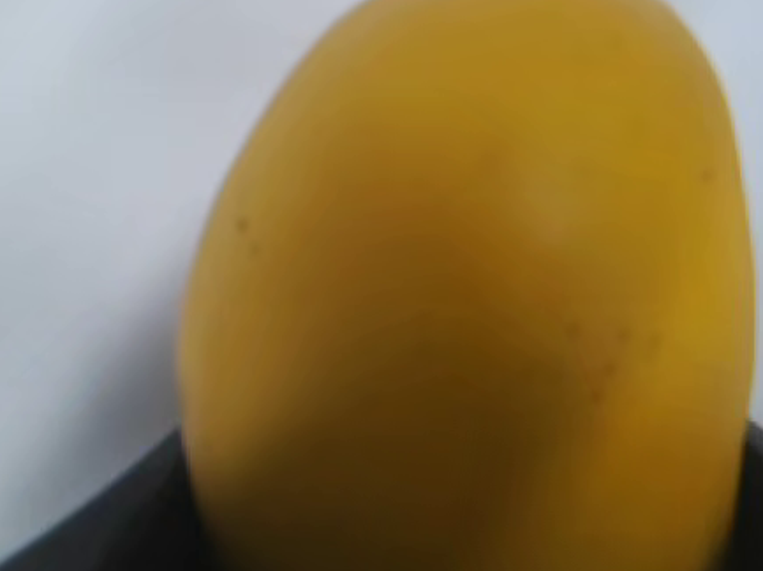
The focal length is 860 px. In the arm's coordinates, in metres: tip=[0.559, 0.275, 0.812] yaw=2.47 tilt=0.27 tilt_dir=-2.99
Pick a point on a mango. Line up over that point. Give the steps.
Mango: pixel (467, 339)
Where the gripper would land: (469, 502)
Offset right in the image ≈ -0.009 m
Offset up in the image ≈ 0.035 m
Image right, in the arm's axes = (cos(yaw), sin(yaw)) = (cos(2.47), sin(2.47)) = (-0.783, 0.622)
Image up, in the arm's axes = (-sin(yaw), cos(yaw)) = (-0.622, -0.783)
Move = offset right · image right + offset up · image up = -0.009 · (-0.783, 0.622) + 0.035 · (-0.622, -0.783) = (-0.015, -0.033) m
New position = tip + move = (0.559, 0.275) + (-0.015, -0.033) = (0.544, 0.242) m
Distance to move = √((-0.015)² + (-0.033)²) = 0.036 m
Lined up to begin with (within 0.02 m)? 0.036 ≥ 0.02, so no
